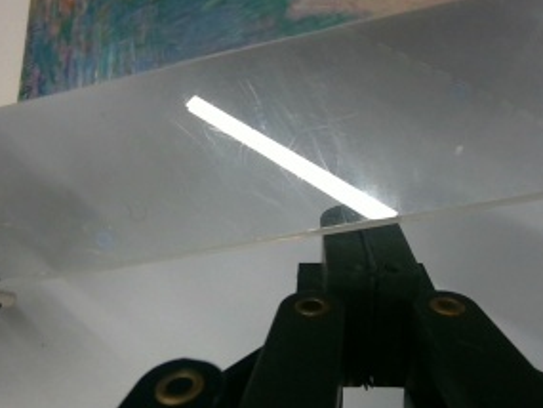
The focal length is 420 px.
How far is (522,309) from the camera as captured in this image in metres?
0.119

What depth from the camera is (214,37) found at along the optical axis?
19.1 cm

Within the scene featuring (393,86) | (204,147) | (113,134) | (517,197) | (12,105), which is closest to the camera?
(517,197)

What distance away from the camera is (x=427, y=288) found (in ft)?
0.249

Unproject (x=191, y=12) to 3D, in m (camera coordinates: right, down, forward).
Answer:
(-0.036, -0.089, 0.199)

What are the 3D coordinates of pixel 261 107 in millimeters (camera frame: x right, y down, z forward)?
(-3, -40, 173)

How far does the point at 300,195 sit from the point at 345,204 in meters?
0.019

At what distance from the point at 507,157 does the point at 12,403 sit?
239mm

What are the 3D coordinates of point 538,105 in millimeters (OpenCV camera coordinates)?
(87, -32, 126)

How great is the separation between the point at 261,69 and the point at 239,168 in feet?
0.141

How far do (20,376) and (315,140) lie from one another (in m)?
0.178

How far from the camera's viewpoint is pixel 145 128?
0.199 m

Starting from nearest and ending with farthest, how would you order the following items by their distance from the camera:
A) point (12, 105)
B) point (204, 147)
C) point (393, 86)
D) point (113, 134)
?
point (393, 86)
point (204, 147)
point (113, 134)
point (12, 105)

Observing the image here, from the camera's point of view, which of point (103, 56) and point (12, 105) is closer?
point (103, 56)

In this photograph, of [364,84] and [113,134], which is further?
[113,134]

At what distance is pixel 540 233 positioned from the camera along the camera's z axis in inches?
4.73

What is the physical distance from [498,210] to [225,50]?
0.429 feet

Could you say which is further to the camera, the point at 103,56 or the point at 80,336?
the point at 103,56

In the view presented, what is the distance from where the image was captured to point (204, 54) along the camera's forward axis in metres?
0.191

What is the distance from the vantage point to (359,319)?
7.5 cm

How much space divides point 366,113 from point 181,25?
103 mm

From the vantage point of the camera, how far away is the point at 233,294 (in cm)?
16.4

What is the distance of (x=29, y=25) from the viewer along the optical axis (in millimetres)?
250
